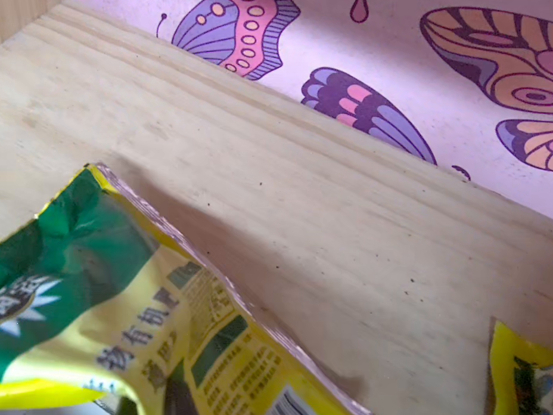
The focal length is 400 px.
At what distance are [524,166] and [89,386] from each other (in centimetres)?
45.7

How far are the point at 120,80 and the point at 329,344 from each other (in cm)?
18.0

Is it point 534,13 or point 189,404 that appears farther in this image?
point 534,13

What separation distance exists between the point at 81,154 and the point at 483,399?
0.681 feet

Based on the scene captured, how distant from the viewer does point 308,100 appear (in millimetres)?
447

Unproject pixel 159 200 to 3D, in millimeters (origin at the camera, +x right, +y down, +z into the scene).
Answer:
(-60, -3, 198)

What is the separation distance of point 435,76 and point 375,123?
6.5cm

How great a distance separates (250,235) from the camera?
0.674 feet

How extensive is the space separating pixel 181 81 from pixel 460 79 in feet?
0.869

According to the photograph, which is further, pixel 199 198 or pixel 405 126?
pixel 405 126

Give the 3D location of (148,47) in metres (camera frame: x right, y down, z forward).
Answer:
(-0.087, -0.103, 0.259)

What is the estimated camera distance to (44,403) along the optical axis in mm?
81

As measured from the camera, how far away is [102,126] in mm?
211

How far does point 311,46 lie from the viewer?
406 millimetres

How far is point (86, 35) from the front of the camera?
249 millimetres

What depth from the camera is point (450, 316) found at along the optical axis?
21.8 cm

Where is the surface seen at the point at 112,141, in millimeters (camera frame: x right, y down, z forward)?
(-91, -35, 209)

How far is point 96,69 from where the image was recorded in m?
0.235

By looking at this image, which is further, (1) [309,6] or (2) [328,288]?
(1) [309,6]

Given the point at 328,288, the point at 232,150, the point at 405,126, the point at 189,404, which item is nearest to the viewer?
the point at 189,404

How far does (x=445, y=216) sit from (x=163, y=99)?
169mm

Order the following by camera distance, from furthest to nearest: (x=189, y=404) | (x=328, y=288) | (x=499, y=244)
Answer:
(x=499, y=244)
(x=328, y=288)
(x=189, y=404)

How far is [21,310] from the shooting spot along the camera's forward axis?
87mm
